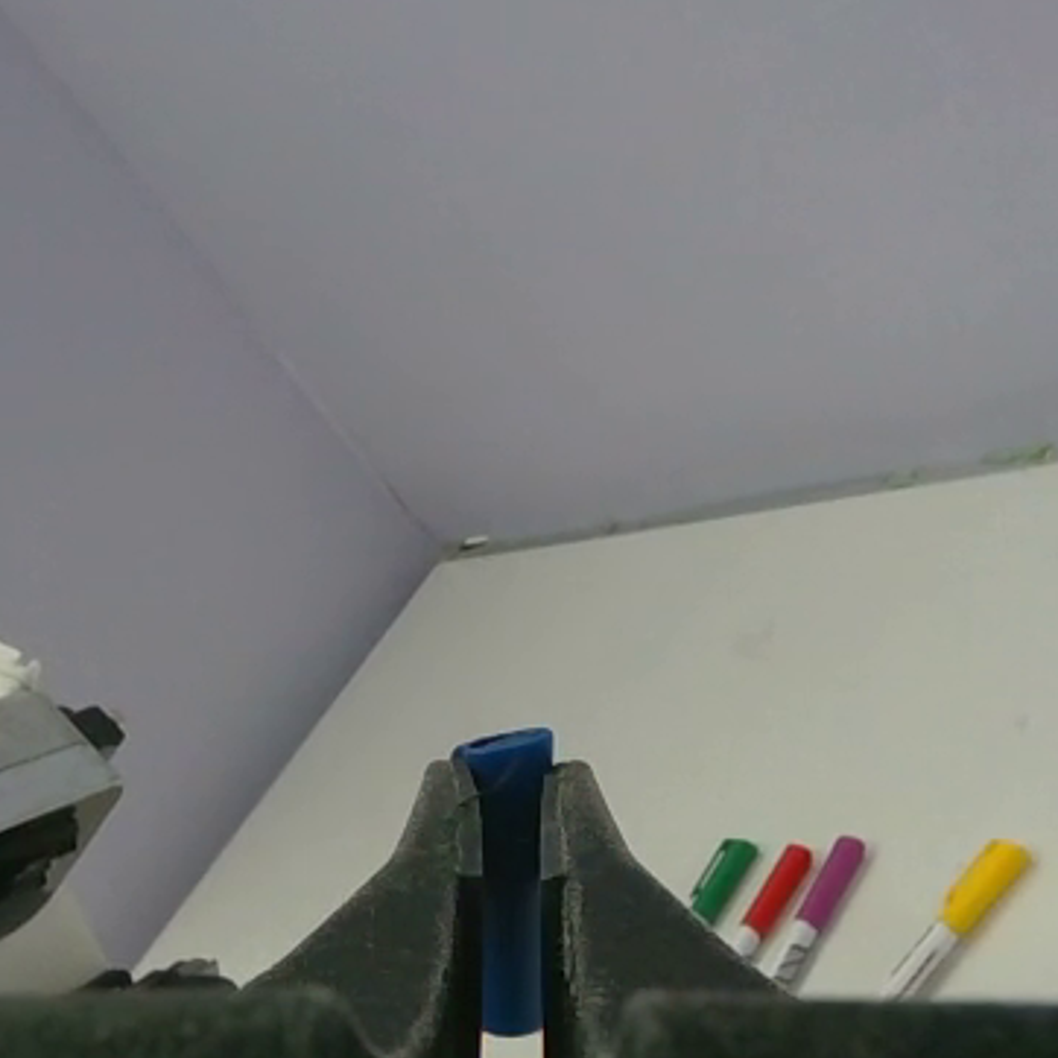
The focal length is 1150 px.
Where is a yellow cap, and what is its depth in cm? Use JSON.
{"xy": [1003, 863], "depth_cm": 41.6}
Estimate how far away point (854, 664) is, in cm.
55.6
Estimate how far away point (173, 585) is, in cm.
82.7
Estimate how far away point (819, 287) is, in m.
0.61
